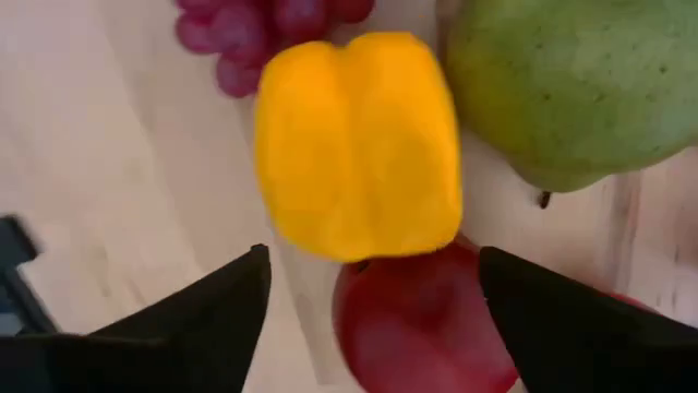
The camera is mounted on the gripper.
Prompt: how far is the surface at (156, 166) from the surface at (45, 289) in real life
Roughly is fine.
Response: 9 centimetres.

Prompt: how far is the surface at (223, 24) from the surface at (200, 342) in real life
Roughly is fine.
Response: 9 centimetres.

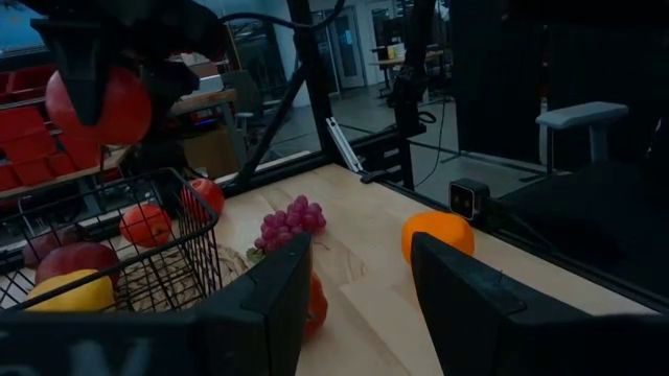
Prompt: how far is the surface at (508, 240) from the surface at (462, 350) in real life
Roughly is fine.
Response: 38 centimetres.

Prompt: how far is the surface at (465, 327) from the surface at (7, 180) in real life
Roughly is fine.
Response: 272 centimetres.

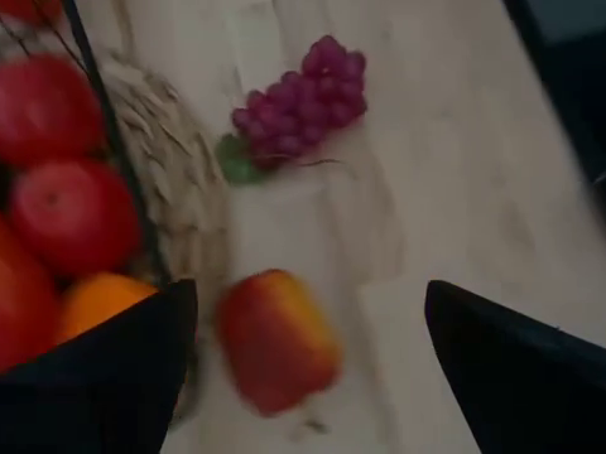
Prompt: how far is the surface at (236, 154) from the surface at (183, 30) in real life
Roughly is fine.
Response: 14 centimetres.

Prompt: how far is the surface at (10, 135) from the surface at (293, 43) in real life
Roughly is fine.
Response: 24 centimetres.

